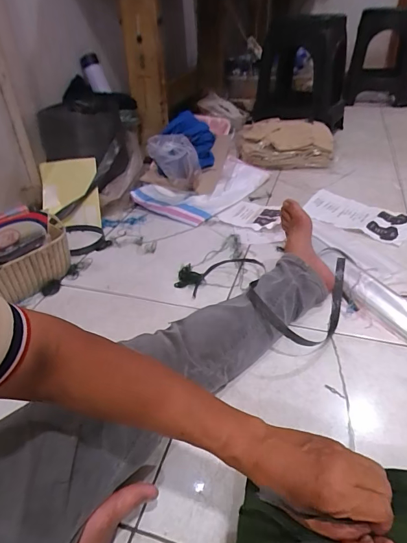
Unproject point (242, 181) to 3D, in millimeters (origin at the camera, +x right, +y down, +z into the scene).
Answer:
(131, -303, 1234)

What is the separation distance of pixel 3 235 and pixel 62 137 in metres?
0.470

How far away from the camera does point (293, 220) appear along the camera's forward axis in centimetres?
81.5

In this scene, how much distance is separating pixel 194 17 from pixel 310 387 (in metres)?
2.215

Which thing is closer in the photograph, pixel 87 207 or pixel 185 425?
pixel 185 425

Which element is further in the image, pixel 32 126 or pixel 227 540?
pixel 32 126

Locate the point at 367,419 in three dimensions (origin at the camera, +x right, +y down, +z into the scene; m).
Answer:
(0.245, 0.222, 0.552)

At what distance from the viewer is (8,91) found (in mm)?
996

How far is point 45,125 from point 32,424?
92.7 cm

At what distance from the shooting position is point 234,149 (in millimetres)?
1332

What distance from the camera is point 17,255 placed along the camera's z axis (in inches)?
30.36

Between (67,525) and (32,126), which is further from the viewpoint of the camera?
(32,126)

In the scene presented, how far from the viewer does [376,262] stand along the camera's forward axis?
2.748ft

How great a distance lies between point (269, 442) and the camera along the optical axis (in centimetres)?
35.2

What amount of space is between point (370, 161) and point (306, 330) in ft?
2.904

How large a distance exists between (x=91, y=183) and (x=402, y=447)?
976 millimetres

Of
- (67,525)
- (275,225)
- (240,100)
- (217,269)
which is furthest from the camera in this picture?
(240,100)

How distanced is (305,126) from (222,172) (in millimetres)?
360

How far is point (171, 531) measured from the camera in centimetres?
45.0

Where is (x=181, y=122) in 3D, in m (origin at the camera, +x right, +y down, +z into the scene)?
(-0.077, -0.516, 1.275)

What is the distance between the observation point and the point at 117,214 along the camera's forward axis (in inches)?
44.45

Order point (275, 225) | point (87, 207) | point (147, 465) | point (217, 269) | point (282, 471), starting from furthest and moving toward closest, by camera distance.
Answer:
point (87, 207)
point (275, 225)
point (217, 269)
point (147, 465)
point (282, 471)

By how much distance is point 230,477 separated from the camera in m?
0.490
